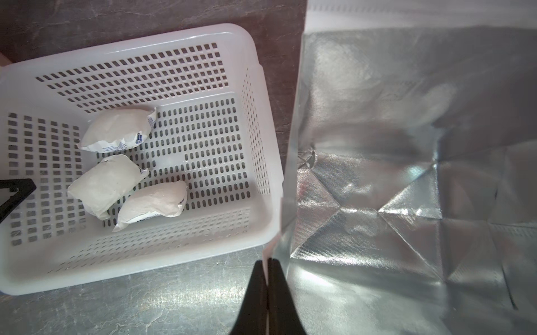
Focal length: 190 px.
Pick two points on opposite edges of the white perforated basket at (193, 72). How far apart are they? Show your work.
Real span ~ 26.8 cm
Opposite edges: (105, 45), (148, 269)
Span in pixels = sqrt((148 - 105)**2 + (269 - 45)**2) = 228 px
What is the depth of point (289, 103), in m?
0.343
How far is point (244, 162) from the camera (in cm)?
33.3
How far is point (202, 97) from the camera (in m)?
0.338
